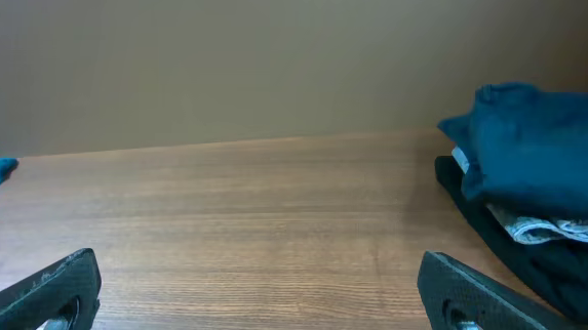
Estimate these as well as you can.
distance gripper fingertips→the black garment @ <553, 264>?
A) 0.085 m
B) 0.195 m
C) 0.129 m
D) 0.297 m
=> D) 0.297 m
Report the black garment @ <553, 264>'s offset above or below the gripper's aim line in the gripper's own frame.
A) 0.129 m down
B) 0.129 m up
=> A) 0.129 m down
